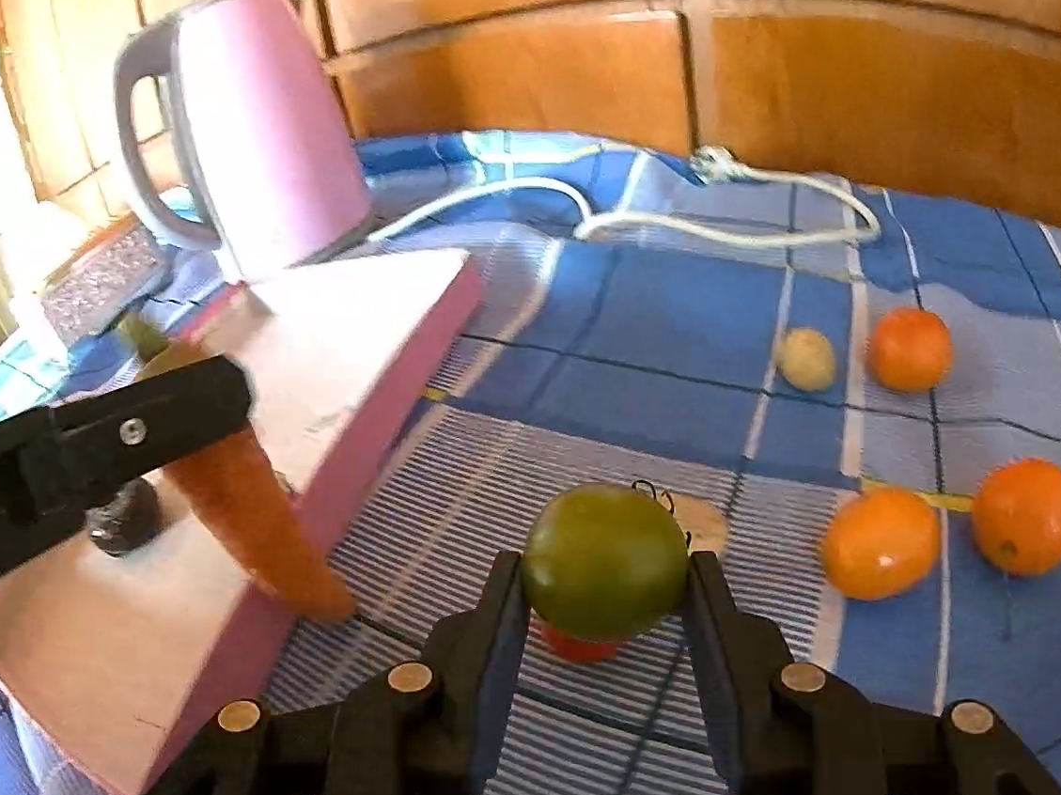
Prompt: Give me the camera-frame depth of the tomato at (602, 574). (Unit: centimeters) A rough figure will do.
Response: About 11 cm.

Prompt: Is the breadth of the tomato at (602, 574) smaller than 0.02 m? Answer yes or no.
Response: no

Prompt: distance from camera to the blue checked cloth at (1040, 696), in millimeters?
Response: Somewhere near 121 mm.

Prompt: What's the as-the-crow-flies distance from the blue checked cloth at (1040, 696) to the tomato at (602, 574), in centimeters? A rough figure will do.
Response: Straight line: 14 cm.

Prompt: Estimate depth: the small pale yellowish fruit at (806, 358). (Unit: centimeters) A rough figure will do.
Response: Close to 24 cm.

